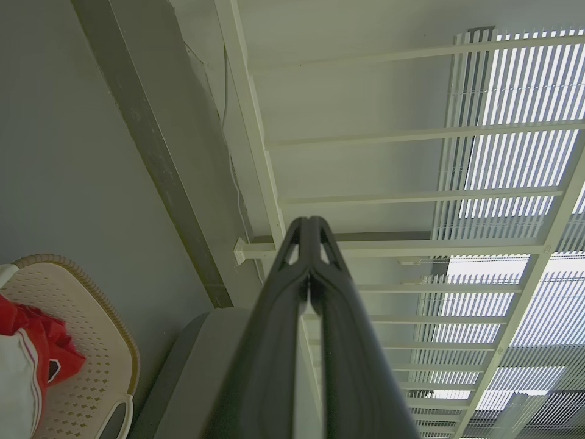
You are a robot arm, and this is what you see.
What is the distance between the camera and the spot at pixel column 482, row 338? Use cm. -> Around 125.2 cm.
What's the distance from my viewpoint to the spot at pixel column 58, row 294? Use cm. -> 39.6 cm or so.
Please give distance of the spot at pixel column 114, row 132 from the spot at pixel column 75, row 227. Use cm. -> Approximately 21.4 cm.
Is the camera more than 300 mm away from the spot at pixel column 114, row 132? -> Yep.
